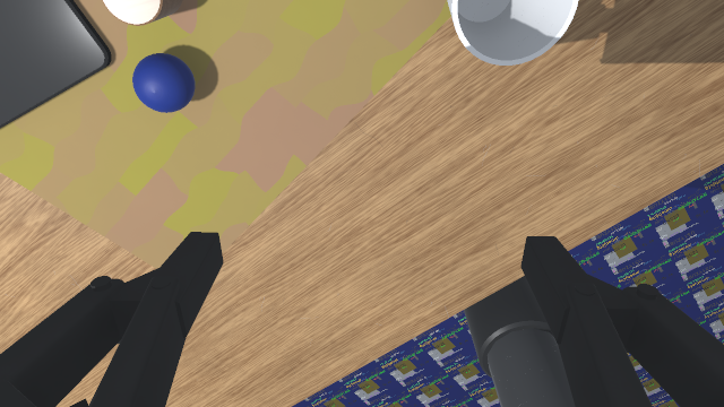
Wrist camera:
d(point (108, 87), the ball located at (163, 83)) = 72 mm.
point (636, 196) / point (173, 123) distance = 394 mm.
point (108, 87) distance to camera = 353 mm.
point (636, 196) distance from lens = 406 mm.
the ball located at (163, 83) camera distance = 313 mm.
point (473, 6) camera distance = 324 mm.
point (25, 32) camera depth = 325 mm.
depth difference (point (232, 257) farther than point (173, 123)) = 65 mm.
